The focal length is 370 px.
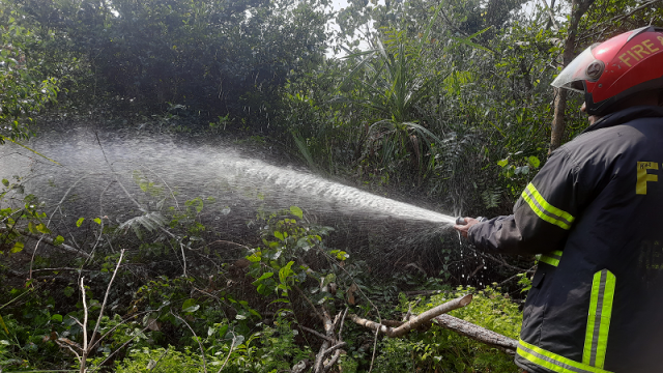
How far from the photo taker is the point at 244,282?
3514 mm

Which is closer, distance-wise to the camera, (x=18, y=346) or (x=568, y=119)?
(x=18, y=346)

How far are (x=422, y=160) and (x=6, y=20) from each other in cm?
711

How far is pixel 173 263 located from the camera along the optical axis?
3.79 meters

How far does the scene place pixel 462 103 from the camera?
169 inches

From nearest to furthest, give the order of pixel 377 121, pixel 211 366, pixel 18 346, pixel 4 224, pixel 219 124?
1. pixel 211 366
2. pixel 18 346
3. pixel 4 224
4. pixel 377 121
5. pixel 219 124

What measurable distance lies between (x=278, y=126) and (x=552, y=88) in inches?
162

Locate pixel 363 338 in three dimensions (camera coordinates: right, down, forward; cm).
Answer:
(27, 129, 315)

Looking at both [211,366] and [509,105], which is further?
[509,105]

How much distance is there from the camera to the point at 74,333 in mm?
2736

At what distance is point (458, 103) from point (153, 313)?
12.6 feet

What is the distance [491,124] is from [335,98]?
84.4 inches

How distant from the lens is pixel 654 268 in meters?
1.35

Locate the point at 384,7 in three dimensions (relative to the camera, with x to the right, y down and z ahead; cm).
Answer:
(131, -438, 905)

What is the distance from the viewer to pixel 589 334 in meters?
1.37

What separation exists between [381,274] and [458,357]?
5.38ft

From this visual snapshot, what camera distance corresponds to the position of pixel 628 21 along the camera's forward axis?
4117 millimetres

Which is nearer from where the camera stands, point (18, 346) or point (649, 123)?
point (649, 123)

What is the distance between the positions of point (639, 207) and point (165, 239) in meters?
3.67

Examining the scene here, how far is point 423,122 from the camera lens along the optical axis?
15.6 ft

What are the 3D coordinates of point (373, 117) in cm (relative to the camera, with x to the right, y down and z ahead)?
(57, -93, 500)

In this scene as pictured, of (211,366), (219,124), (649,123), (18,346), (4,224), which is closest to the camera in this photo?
(649,123)

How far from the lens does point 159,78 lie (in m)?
6.46
